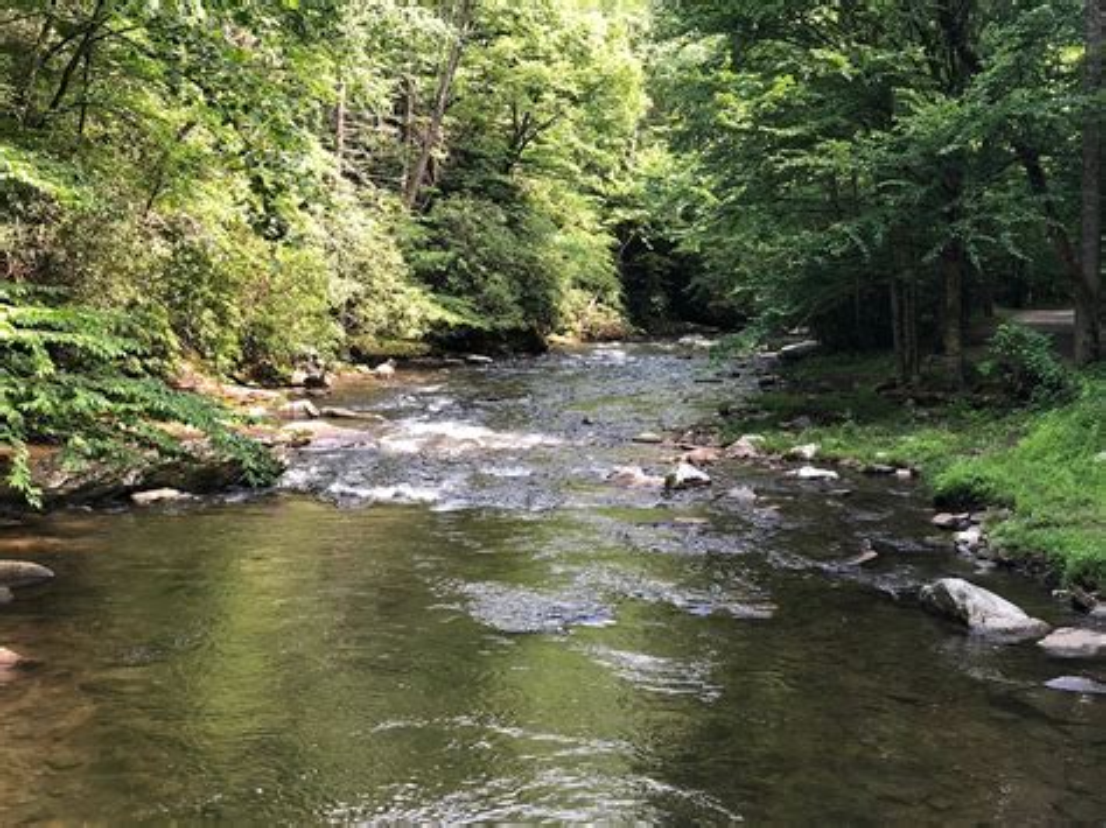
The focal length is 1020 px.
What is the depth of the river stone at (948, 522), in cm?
1017.6
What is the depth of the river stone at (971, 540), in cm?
943.0
